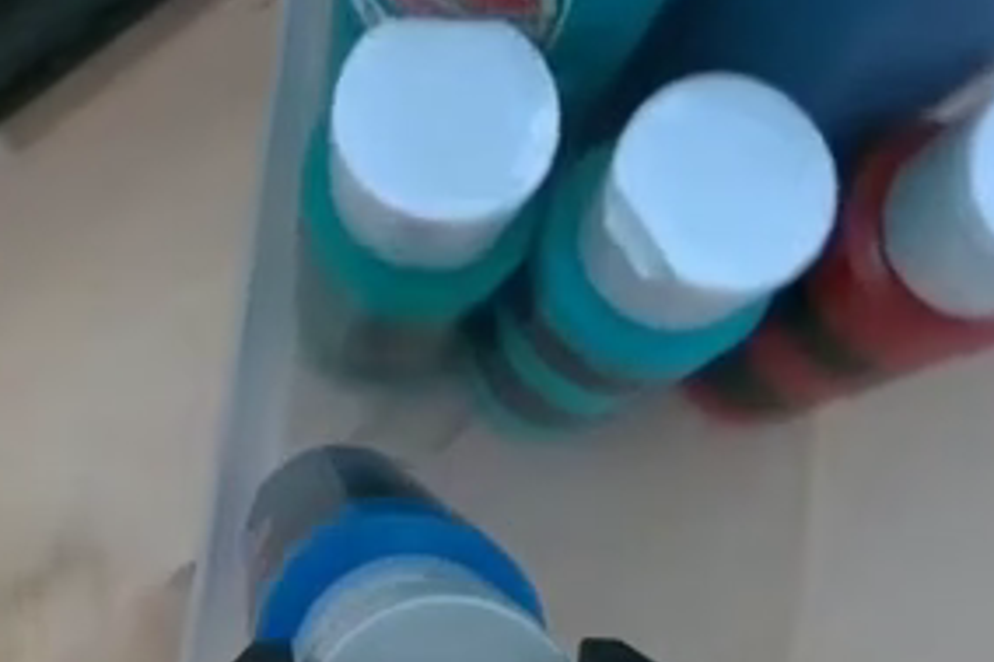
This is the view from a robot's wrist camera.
the white cap at pixel x=446, y=96 span across	0.03 m.
